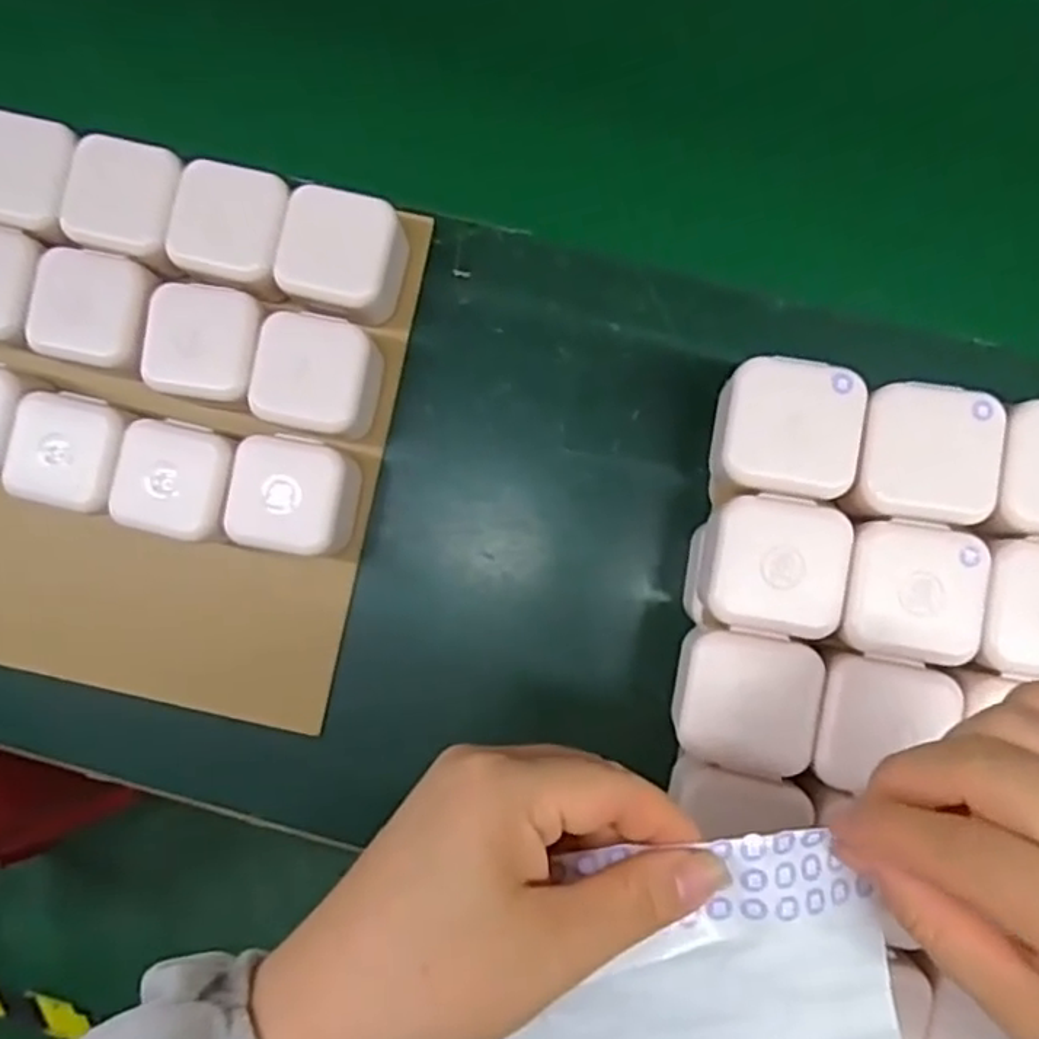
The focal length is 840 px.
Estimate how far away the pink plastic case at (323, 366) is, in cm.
41.2
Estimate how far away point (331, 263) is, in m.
0.398
